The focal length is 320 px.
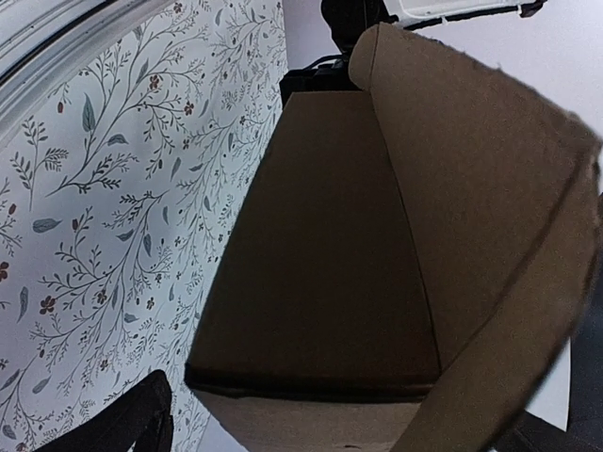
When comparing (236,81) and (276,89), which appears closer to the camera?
(236,81)

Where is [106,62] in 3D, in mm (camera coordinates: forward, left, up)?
(224, 174, 143)

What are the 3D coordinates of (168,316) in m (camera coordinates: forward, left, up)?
(0.429, 0.197, -0.136)

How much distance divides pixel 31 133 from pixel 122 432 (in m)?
0.227

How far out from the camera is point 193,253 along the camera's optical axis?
469 millimetres

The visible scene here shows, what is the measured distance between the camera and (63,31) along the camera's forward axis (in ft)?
0.554

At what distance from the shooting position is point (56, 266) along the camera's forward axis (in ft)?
0.730

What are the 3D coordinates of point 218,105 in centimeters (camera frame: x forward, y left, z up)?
(43.6, 12.3, 17.1)

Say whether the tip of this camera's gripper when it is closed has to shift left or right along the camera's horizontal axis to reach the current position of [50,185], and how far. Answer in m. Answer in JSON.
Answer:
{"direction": "left", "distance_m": 0.206}

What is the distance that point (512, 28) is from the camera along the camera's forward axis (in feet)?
1.534

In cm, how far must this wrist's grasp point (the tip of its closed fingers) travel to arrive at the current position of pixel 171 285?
38.1

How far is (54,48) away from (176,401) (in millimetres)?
555

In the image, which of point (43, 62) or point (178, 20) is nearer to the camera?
point (43, 62)

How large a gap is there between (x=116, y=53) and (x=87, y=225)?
162 millimetres

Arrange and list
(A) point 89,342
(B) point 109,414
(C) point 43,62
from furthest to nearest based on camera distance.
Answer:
(A) point 89,342
(C) point 43,62
(B) point 109,414

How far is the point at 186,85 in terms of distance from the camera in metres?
0.349

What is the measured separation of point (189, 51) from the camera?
1.088 ft

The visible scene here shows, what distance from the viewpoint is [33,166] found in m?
0.183

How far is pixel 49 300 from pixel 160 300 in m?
0.191

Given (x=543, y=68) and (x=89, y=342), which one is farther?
(x=543, y=68)

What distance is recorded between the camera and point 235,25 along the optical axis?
1.339 feet

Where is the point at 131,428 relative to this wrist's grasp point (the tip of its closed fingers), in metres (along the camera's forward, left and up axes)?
(-0.026, 0.048, -0.004)

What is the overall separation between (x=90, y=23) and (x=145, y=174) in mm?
174

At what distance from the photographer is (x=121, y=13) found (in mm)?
216

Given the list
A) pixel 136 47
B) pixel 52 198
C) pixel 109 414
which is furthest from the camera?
pixel 136 47

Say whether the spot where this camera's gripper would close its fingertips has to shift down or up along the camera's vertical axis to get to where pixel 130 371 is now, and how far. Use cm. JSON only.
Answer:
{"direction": "down", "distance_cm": 14.2}

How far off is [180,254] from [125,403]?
38.5 cm
